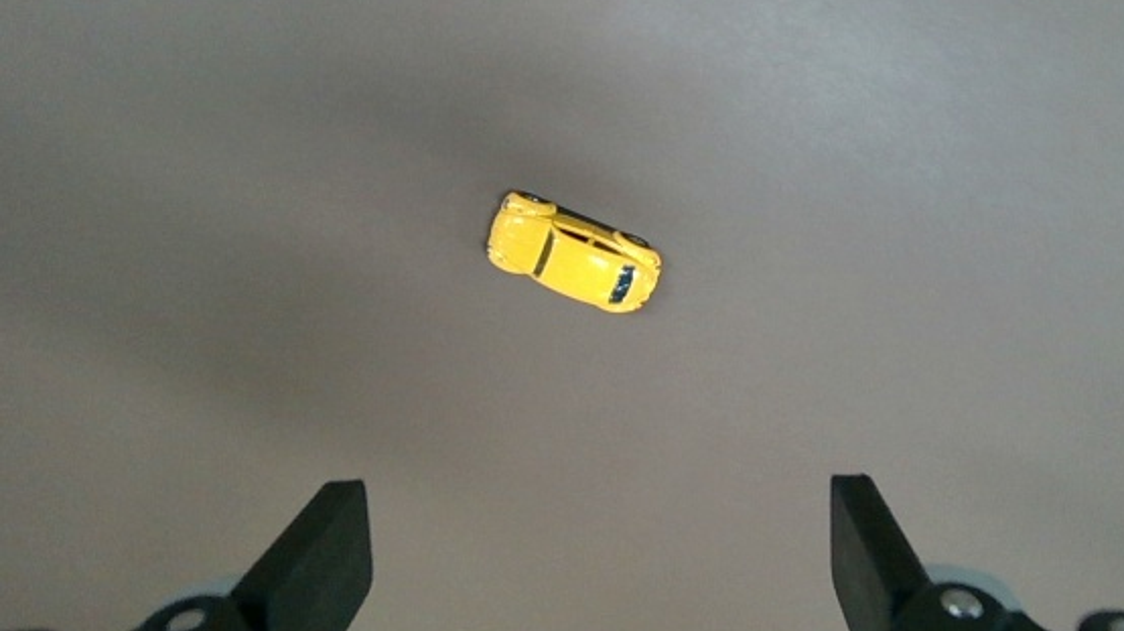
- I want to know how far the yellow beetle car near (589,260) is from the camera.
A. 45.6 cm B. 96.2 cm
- A
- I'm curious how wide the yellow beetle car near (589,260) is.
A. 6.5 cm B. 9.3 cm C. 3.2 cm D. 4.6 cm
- D
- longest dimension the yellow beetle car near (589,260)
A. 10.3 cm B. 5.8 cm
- A
